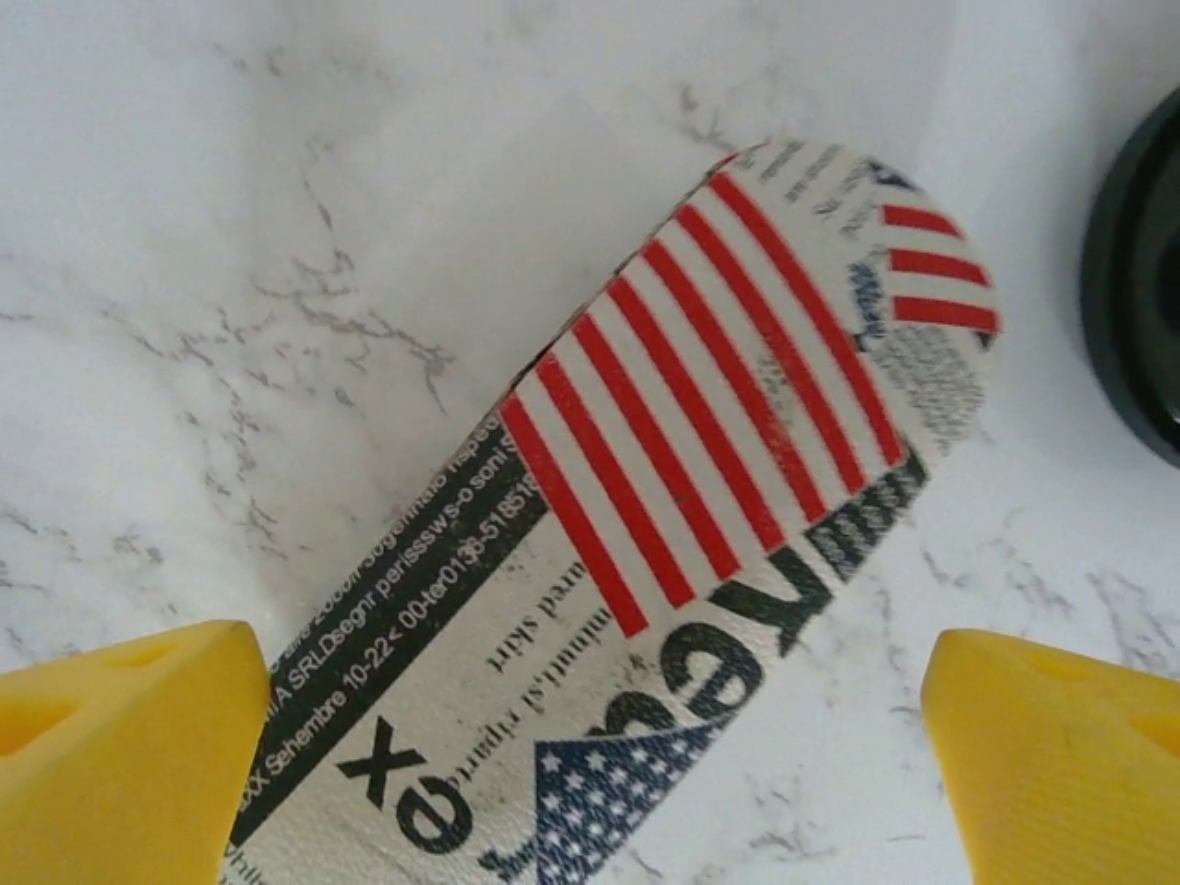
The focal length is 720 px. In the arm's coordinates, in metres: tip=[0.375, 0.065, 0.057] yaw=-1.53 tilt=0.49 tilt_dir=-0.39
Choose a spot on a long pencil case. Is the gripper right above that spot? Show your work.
Long pencil case: pixel (701, 552)
Going straight down, the gripper lands at: (587, 651)
Offset right in the picture ≈ 0.016 m
Offset up in the picture ≈ 0.013 m
Picture right, in the arm's axes = (cos(yaw), sin(yaw)) = (cos(-1.53), sin(-1.53)) = (0.041, -0.999)
Picture up, in the arm's axes = (-sin(yaw), cos(yaw)) = (0.999, 0.041)
Move = offset right × picture right + offset up × picture up = 0.016 × (0.041, -0.999) + 0.013 × (0.999, 0.041) = (0.014, -0.015) m
Target = tip + move = (0.375, 0.065) + (0.014, -0.015) = (0.389, 0.050) m
Length of the move = √(0.014² + (-0.015)²) = 0.021 m
Lined up (within 0.02 m)? 0.021 ≥ 0.02, so no
